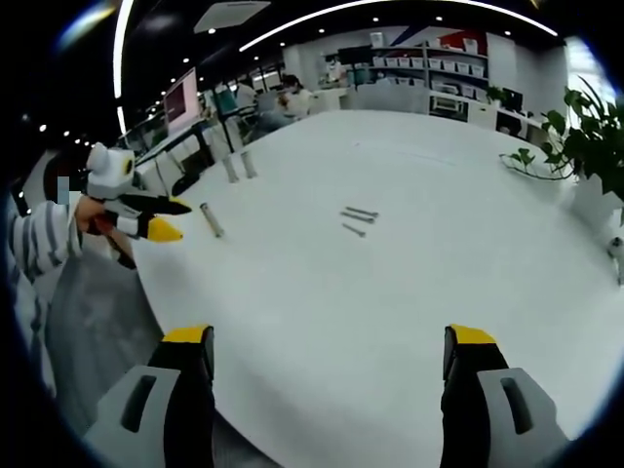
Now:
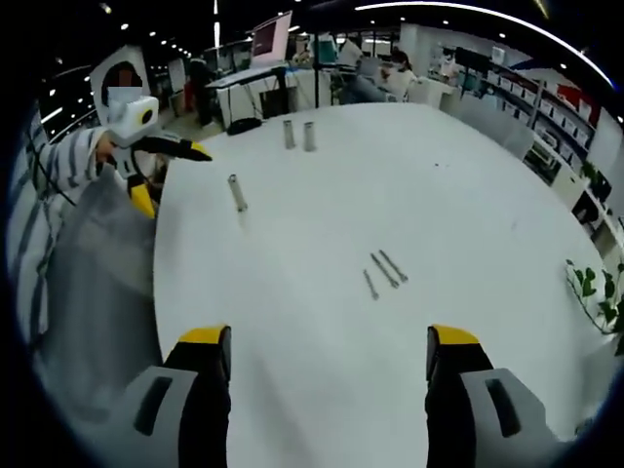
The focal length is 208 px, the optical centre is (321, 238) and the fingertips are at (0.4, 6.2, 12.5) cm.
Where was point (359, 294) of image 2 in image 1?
[347, 239]
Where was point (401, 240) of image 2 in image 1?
[359, 195]
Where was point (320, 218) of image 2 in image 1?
[287, 211]
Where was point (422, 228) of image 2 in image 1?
[370, 183]
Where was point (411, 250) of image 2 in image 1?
[369, 198]
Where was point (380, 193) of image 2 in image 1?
[325, 178]
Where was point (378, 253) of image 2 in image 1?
[346, 209]
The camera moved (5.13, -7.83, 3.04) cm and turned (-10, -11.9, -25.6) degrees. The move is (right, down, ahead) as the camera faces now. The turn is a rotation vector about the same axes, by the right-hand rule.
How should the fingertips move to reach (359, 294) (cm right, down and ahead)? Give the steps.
Same point in image 1: (347, 239)
Lens distortion: small
With the camera's turn undone = (347, 239) rotated by (10, 11.9, 25.6) degrees = (397, 224)
Shift in y = 224 - 294 = -70 px
Pixels from centre = 224 - 238 = -14 px
Depth = (focal length × move down - pixels from centre × move ahead) / shift = (208 × (-7.83) - (-14) × 3.04) / (-70) = (-1628.64 - (-42.56)) / (-70) = -1586.08 / (-70) = 22.7 cm
Right of the camera ≈ 4.2 cm
Down from the camera ≈ 6.4 cm
Offset = (right, down, depth) - fingertips = (4.2, 6.4, 22.7) - (0.4, 6.2, 12.5) = (3.8, 0.2, 10.2) cm
Would closing now pinch that exact spot? no
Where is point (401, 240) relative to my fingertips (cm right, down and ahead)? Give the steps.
Same point in image 1: (359, 195)
Lens distortion: small
With the camera's turn undone = (359, 195) rotated by (10, 11.9, 25.6) degrees = (434, 186)
Shift in y = 186 - 240 = -54 px
Pixels from centre = 186 - 238 = -52 px
Depth = (focal length × move down - pixels from centre × move ahead) / shift = (208 × (-7.83) - (-52) × 3.04) / (-54) = (-1628.64 - (-158.08)) / (-54) = -1470.56 / (-54) = 27.2 cm
Right of the camera ≈ 10.9 cm
Down from the camera ≈ 0.3 cm
Offset = (right, down, depth) - fingertips = (10.9, 0.3, 27.2) - (0.4, 6.2, 12.5) = (10.5, -5.9, 14.7) cm
Would closing now pinch that exact spot? no
